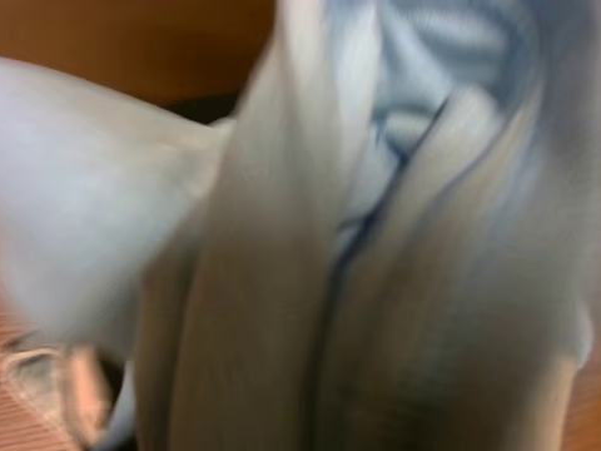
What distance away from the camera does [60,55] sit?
0.246 m

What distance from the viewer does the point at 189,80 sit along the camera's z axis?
0.906 feet

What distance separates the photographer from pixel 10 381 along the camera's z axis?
268 millimetres

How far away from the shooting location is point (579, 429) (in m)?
0.368

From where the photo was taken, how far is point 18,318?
0.282 m
